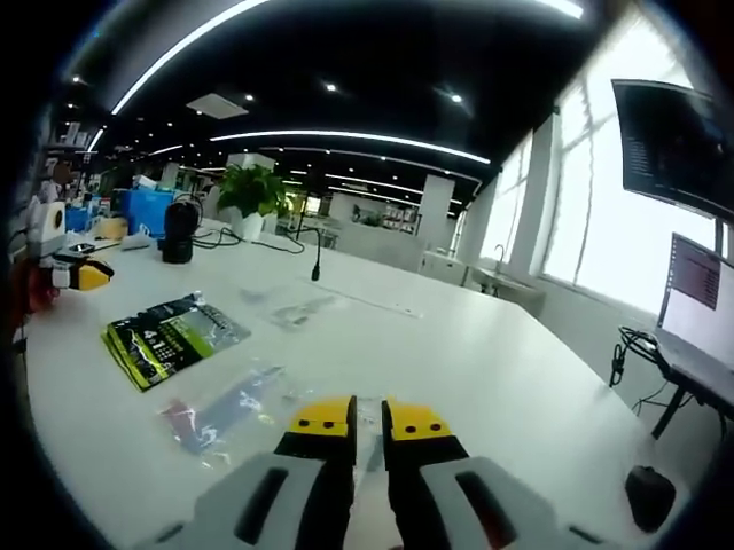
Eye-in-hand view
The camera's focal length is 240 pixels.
Say which is more distant from the camera: pixel (404, 298) or pixel (465, 93). Reply in plain English.
=> Pixel (465, 93) is the more distant one.
Tell me the distance between pixel (465, 93) and pixel (466, 279). Reply in plain English.
=> approx 2328 mm
Which is nearer to us in this shot, pixel (466, 279) or pixel (249, 430)? Reply in plain English.
=> That's pixel (249, 430).
For this image, is the camera closer to pixel (359, 227) or not, when compared with pixel (201, 311)? Write 1 for yes and 0 for no.
=> 0
How far away does pixel (233, 437) sit from the point where this was shot? Reply in plain English.
=> Looks like 124 mm.
